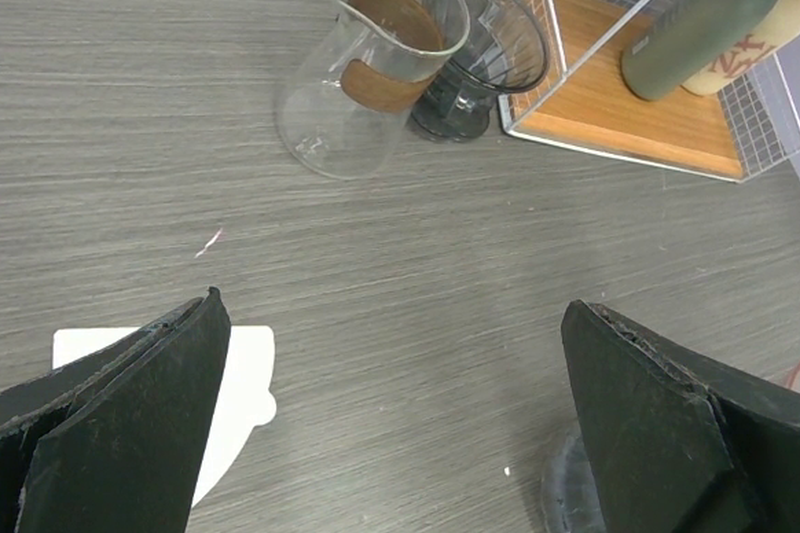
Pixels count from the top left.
[request] How much does the wrist need to advance for the fingertips to be even with the spare filter @ column 241, row 390? I need it in cm.
[reply] 7.0
[request] Determine if the spare filter @ column 241, row 390 is positioned left of the end effector. Return a boolean.
[reply] true
